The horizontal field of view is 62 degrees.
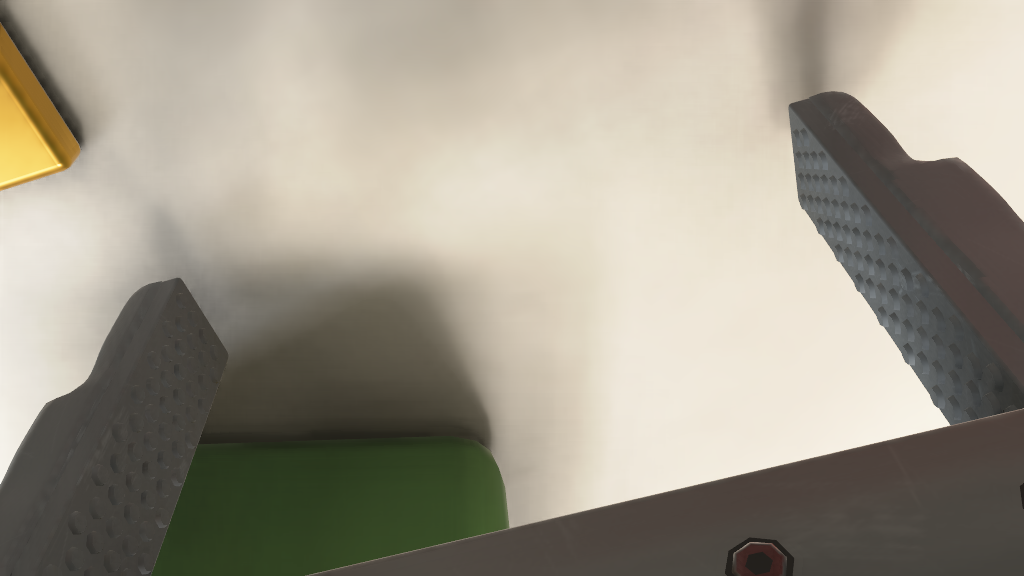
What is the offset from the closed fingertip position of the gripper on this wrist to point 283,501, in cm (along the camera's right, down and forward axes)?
(-4.1, 5.2, 1.5)

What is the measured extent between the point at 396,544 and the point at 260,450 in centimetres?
4.0

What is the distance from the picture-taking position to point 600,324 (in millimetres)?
182

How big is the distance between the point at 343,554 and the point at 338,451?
2.8cm

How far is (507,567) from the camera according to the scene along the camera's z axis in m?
0.067

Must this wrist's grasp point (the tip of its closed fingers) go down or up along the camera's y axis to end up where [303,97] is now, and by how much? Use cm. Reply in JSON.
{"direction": "up", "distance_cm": 2.4}

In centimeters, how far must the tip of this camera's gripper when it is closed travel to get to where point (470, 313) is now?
2.8

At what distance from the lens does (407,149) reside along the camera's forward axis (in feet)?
0.511

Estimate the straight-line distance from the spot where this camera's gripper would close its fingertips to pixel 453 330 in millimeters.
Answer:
32

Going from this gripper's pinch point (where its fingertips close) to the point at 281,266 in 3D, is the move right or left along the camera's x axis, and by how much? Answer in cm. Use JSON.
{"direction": "left", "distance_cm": 4.1}

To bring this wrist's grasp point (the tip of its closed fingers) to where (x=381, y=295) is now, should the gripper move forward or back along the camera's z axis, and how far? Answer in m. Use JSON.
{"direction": "forward", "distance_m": 0.019}

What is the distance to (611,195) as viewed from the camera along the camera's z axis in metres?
0.165

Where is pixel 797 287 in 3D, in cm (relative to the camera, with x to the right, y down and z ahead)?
(6.1, 0.0, 18.1)

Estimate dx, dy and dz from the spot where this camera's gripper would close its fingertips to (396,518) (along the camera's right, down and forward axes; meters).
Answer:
(-0.018, 0.054, 0.012)

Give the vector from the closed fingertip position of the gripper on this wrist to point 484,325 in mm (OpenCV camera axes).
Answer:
(-1, 17, 25)

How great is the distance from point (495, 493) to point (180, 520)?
0.205ft

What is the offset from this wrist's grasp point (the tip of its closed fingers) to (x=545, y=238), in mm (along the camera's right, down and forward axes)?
(11, -1, 15)

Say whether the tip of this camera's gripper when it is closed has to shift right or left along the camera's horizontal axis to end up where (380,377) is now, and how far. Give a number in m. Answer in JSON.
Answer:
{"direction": "left", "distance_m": 0.024}

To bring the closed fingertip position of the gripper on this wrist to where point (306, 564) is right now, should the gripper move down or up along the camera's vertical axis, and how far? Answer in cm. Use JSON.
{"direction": "down", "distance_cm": 6.0}

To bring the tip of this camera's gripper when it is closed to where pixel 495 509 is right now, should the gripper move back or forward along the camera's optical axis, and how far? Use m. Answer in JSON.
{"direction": "forward", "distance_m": 0.021}
